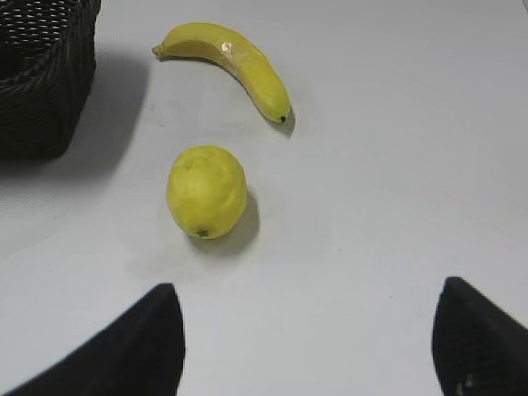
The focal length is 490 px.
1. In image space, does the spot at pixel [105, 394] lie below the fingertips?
yes
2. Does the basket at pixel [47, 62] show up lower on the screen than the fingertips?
no
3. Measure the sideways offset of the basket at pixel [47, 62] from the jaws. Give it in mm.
left 198 mm
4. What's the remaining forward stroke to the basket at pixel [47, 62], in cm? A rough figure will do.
~30 cm
